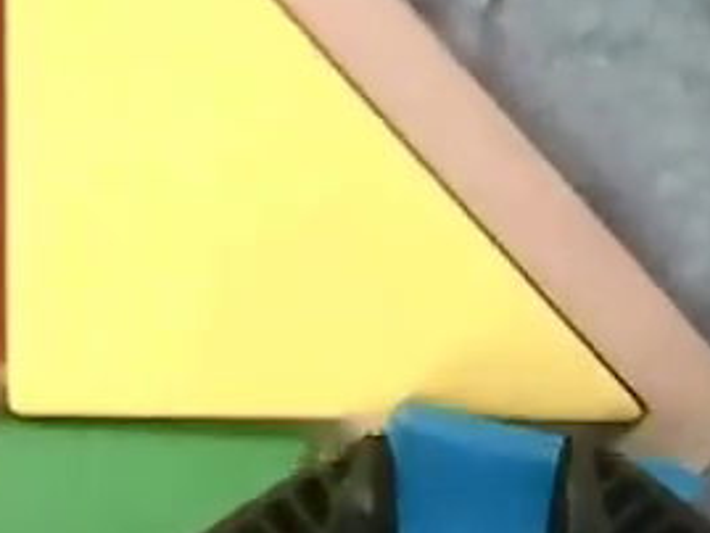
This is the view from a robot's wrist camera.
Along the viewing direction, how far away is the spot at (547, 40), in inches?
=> Roughly 5.2 inches
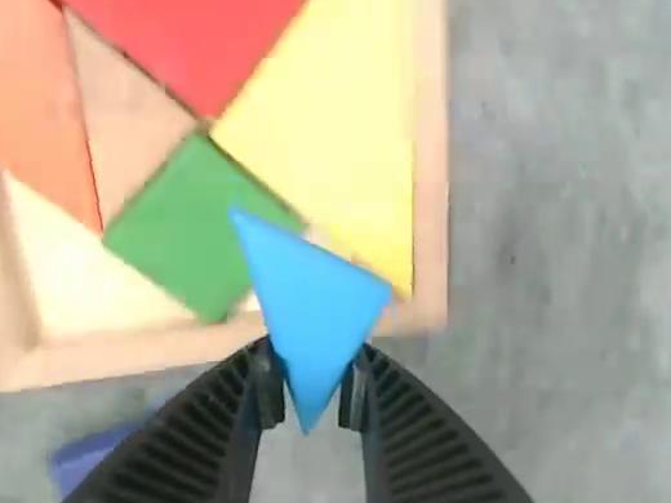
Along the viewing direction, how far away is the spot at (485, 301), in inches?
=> Roughly 7.1 inches
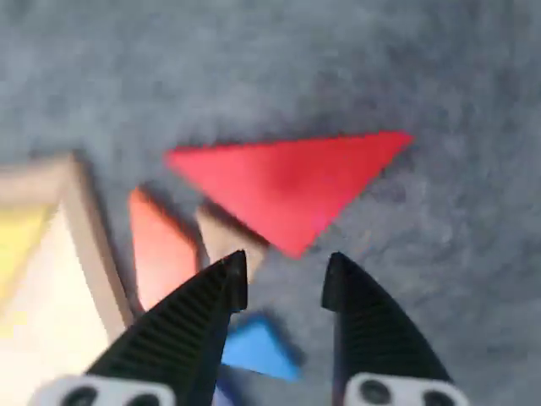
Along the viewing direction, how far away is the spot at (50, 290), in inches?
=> Roughly 6.7 inches
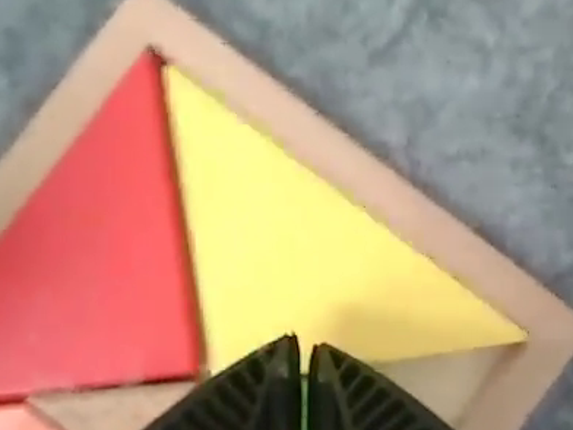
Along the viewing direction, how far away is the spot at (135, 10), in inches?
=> Roughly 5.7 inches
